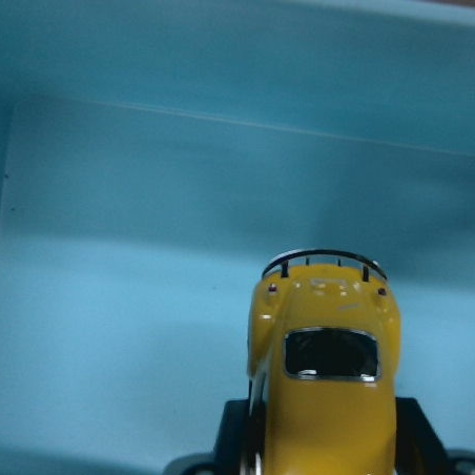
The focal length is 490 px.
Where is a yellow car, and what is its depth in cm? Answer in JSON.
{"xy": [325, 323], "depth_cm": 13.9}
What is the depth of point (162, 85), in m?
0.177
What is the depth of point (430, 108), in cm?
16.0
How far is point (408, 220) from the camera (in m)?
0.205
